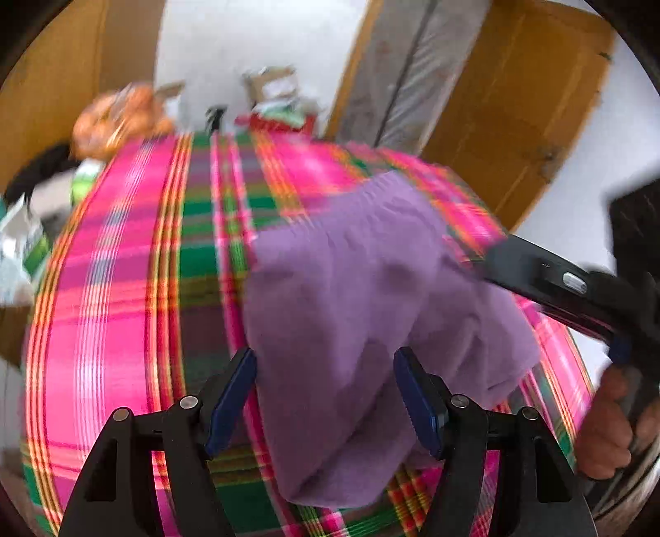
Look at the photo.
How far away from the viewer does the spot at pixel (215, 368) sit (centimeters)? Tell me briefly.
Roughly 15.4 cm.

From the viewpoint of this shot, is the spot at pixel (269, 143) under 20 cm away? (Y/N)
N

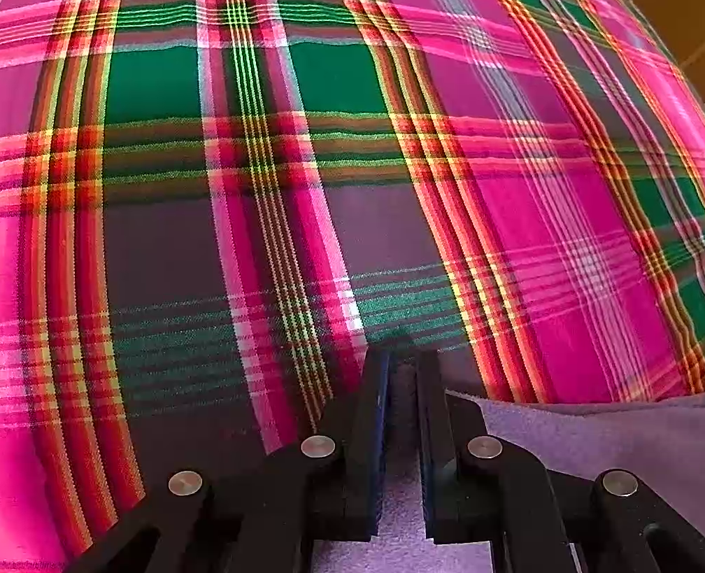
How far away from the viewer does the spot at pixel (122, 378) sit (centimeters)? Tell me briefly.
Roughly 10.4 cm.

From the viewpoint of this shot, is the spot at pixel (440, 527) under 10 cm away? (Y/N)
Y

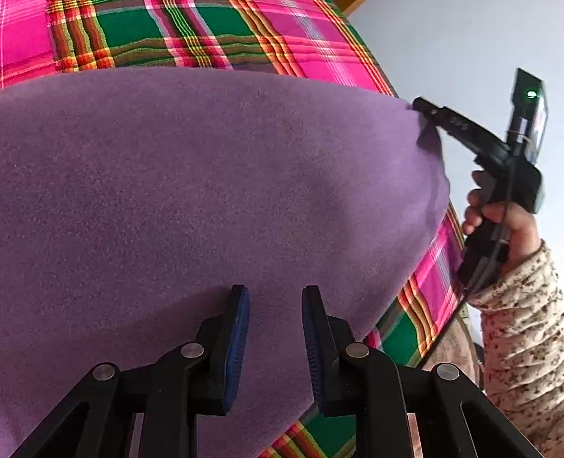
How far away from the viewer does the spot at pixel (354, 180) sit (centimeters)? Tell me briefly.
Roughly 18.3 cm.

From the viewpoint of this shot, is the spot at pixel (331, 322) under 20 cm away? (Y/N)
Y

